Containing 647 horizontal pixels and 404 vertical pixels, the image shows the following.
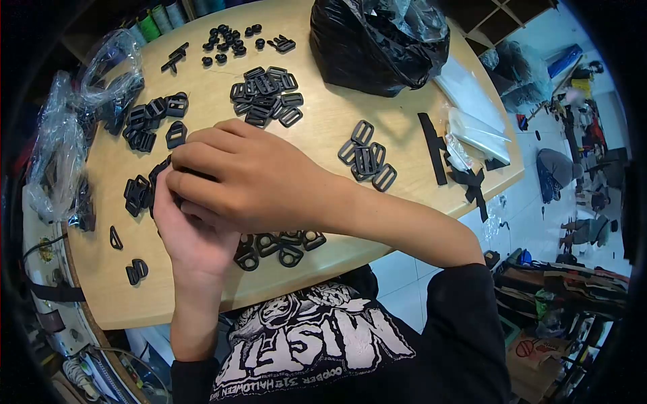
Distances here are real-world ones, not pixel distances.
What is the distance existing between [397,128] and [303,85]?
0.167 m

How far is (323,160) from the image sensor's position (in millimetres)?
283

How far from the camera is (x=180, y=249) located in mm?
146

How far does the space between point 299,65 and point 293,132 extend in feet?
0.439

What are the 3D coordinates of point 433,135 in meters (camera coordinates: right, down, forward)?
(0.203, -0.138, 0.320)

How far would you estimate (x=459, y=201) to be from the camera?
0.331 metres

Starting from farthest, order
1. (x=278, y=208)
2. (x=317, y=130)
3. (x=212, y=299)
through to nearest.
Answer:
(x=317, y=130) → (x=212, y=299) → (x=278, y=208)

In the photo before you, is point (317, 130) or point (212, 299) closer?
point (212, 299)

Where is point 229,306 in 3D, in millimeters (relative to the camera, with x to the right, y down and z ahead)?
(-137, 141, 265)

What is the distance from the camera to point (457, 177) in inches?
12.84

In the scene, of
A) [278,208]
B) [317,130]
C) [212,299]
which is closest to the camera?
[278,208]

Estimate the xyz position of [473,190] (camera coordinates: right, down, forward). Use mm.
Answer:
(310, -44, 339)

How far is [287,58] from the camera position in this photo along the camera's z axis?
278 millimetres

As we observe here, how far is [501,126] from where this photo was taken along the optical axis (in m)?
0.355

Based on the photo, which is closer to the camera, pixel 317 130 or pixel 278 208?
pixel 278 208

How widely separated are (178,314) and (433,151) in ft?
1.502

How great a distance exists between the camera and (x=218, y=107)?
0.259 metres

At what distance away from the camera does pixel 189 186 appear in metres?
0.124

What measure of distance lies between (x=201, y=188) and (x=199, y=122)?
0.669 ft

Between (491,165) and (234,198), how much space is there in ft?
1.663

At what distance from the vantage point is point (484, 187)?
349 millimetres

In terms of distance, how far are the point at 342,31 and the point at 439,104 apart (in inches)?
9.50
